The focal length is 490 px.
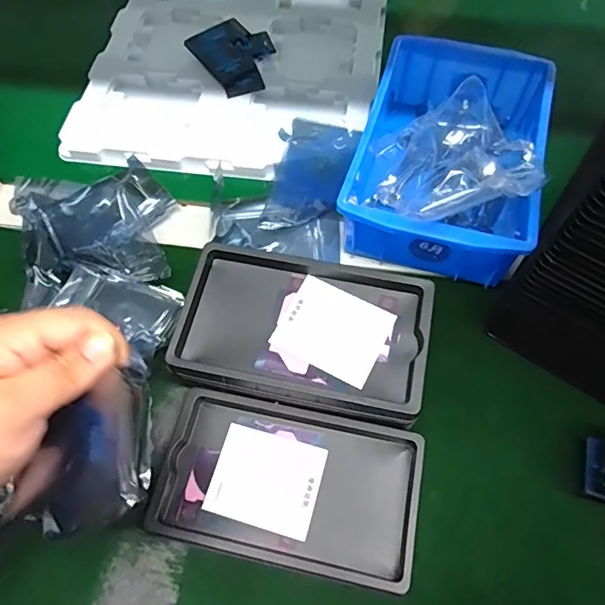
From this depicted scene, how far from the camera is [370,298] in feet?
1.100

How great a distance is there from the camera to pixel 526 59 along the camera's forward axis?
1.312 feet

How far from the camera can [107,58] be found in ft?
1.617

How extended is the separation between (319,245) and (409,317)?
0.113 m

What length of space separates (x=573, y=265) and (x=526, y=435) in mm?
118

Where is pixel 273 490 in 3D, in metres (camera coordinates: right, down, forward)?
(-0.019, 0.119, 0.310)

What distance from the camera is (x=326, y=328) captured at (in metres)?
0.325

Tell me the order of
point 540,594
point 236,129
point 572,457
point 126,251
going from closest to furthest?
point 540,594
point 572,457
point 126,251
point 236,129

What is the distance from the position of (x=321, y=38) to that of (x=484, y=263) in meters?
0.317

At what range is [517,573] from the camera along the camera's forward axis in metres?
0.286

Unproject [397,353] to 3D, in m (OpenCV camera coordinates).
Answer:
(0.061, 0.033, 0.313)

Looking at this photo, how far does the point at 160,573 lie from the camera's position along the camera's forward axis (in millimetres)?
292

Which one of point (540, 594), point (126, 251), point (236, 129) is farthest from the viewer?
point (236, 129)

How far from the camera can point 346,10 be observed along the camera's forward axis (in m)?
0.524

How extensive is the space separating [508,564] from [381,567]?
0.253ft

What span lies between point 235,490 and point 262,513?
0.072 ft

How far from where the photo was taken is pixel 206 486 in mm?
312

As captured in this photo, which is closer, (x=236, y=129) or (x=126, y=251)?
(x=126, y=251)

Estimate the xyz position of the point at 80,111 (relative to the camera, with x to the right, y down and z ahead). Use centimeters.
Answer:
(-20.9, -18.0, 45.9)

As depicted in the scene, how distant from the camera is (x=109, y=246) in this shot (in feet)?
1.232

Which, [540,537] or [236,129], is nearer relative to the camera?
[540,537]

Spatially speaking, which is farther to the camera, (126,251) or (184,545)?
(126,251)

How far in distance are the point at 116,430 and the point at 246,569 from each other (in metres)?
0.118
